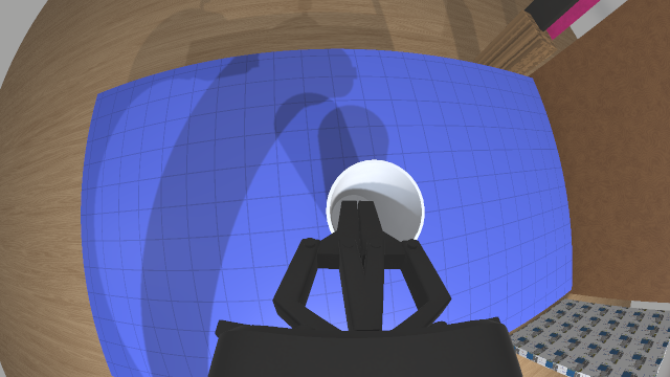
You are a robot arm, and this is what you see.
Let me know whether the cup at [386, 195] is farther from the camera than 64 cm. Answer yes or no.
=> No.
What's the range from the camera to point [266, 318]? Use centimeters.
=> Roughly 27.4 cm.
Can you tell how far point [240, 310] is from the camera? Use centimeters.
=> 27.1 cm or so.
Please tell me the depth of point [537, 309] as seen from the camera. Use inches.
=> It's 12.8 in away.
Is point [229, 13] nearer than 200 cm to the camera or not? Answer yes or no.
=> Yes.
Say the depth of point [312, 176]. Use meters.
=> It's roughly 0.313 m from the lens.
